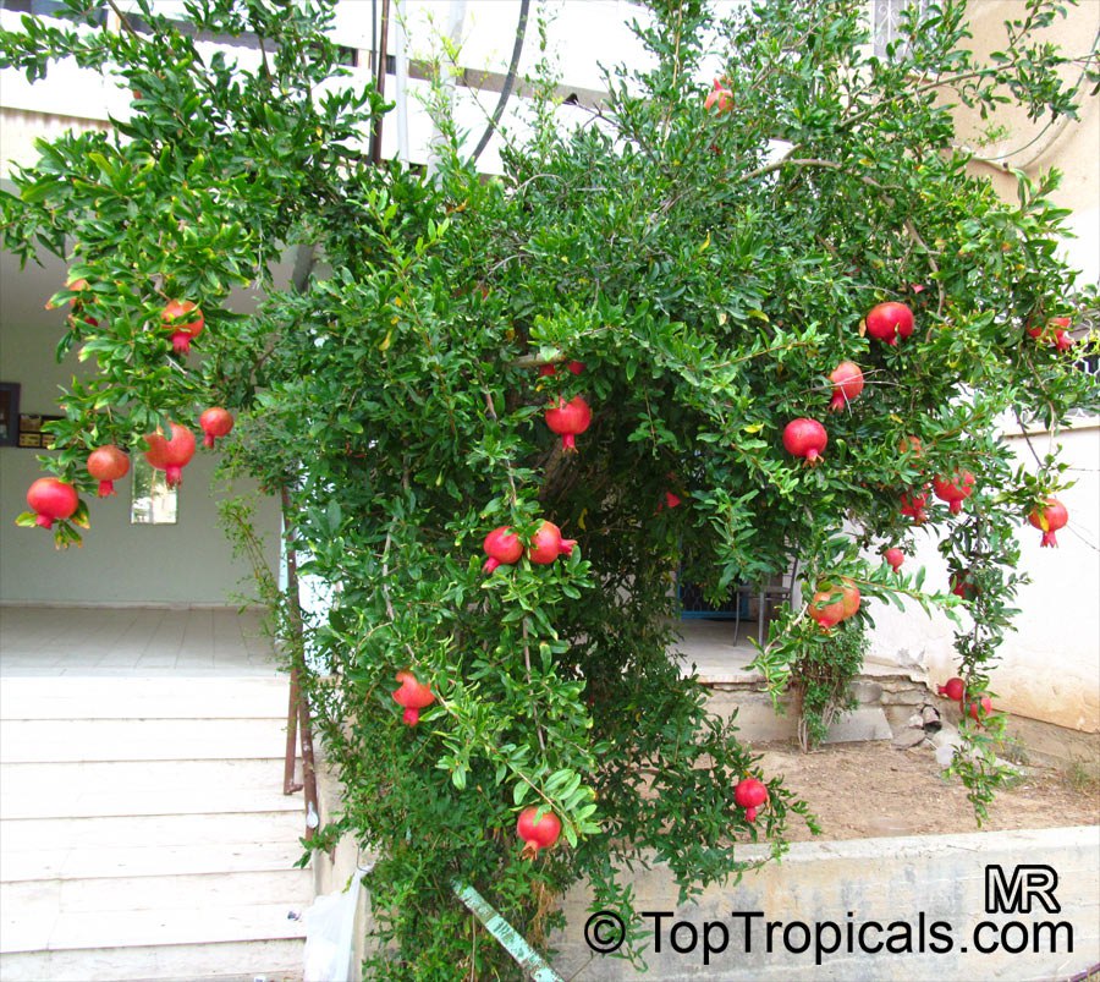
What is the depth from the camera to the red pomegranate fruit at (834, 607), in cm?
142.7
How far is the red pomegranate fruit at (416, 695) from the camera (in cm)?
143.5
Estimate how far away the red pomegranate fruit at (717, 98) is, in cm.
206.4
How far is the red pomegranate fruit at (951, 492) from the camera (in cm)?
162.1
